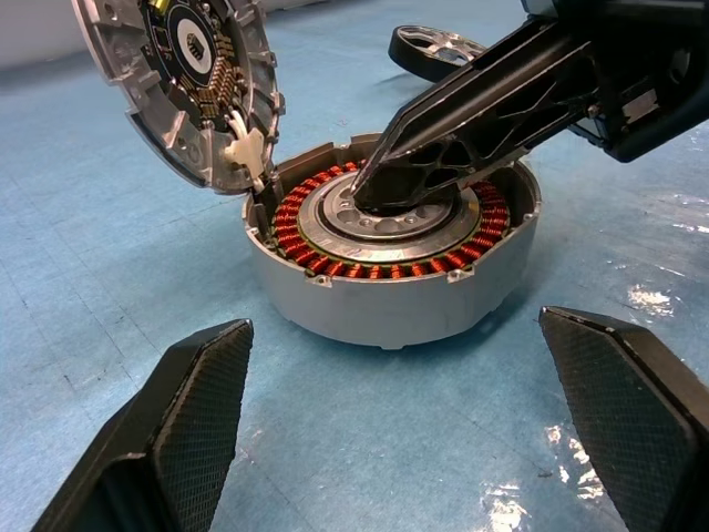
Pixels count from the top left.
the lid at column 183, row 83 z distance from camera = 0.128 m
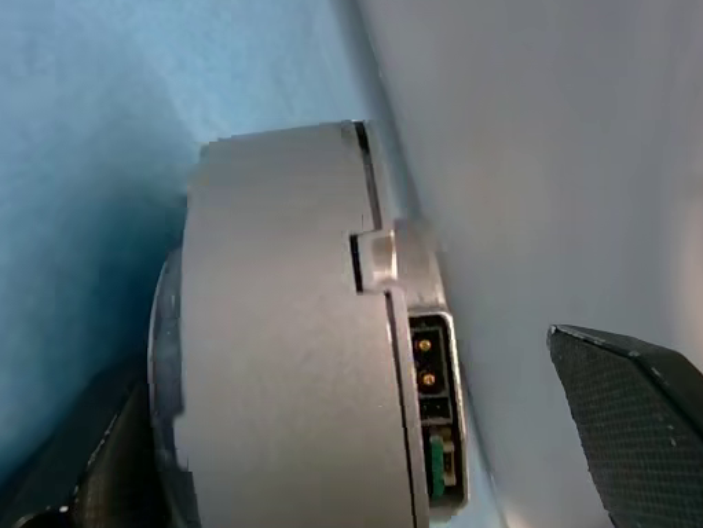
the spot at pixel column 310, row 321 z distance from camera = 0.071 m
